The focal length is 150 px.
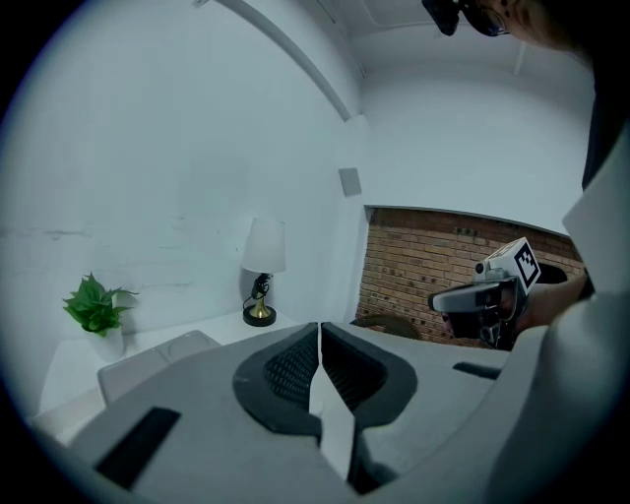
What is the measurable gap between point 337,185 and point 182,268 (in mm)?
1058

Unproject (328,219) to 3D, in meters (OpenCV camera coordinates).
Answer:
(0.087, -0.227, 1.029)

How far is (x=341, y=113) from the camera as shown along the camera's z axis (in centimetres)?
93.4

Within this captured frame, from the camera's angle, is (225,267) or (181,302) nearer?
(181,302)

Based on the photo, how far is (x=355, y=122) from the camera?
99.5 centimetres

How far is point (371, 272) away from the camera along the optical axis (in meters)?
1.272

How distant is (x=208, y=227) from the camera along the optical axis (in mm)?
430

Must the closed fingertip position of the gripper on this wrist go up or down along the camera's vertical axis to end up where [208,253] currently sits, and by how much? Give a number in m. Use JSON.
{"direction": "up", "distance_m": 0.046}

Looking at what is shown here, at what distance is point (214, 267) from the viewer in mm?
464

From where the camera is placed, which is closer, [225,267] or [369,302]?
[225,267]

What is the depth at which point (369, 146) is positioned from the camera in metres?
1.071

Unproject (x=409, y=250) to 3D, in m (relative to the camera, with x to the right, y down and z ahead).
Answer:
(0.756, -0.006, 1.097)

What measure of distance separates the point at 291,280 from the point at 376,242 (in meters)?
0.831

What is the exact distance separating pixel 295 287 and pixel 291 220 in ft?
1.264

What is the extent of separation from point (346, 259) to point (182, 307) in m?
1.055

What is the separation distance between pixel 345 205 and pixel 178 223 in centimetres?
109.6

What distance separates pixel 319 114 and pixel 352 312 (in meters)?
1.583

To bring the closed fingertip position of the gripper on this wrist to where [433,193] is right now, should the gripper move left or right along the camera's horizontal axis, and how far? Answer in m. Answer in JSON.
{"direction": "right", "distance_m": 0.814}

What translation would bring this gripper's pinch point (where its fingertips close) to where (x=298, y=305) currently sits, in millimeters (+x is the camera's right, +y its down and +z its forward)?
(-115, 288, 788)

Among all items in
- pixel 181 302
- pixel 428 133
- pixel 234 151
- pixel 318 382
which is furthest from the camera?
pixel 428 133

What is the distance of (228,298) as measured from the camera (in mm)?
522

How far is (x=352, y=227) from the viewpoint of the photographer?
1148mm

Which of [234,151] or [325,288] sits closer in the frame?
[234,151]

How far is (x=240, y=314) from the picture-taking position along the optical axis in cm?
53.9

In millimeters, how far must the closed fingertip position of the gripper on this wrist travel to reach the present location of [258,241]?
411

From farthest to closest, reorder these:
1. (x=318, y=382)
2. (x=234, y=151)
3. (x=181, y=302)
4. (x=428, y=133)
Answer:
(x=428, y=133) > (x=234, y=151) > (x=181, y=302) > (x=318, y=382)

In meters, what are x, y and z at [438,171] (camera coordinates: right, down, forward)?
(0.872, -0.568, 0.808)
